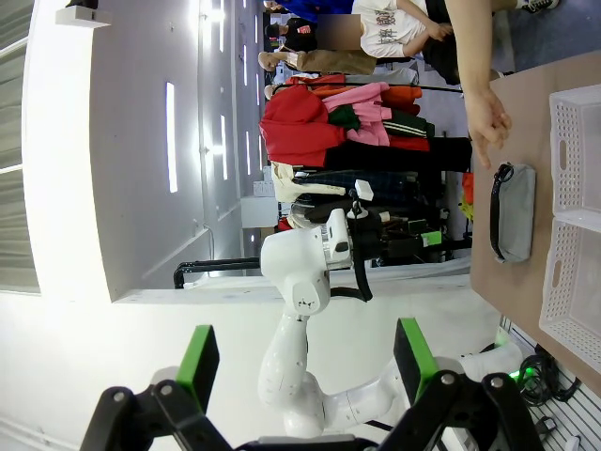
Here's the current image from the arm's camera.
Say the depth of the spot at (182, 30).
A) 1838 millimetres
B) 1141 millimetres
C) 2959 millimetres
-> C
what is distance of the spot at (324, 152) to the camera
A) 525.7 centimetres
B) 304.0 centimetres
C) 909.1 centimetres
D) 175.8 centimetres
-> D
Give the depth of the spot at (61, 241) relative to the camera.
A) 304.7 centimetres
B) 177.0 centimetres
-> B
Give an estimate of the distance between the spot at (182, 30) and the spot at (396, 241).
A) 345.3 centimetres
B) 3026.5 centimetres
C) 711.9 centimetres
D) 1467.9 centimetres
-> A
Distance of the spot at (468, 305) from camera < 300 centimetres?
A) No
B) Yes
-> B
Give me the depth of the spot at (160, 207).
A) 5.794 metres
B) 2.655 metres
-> B
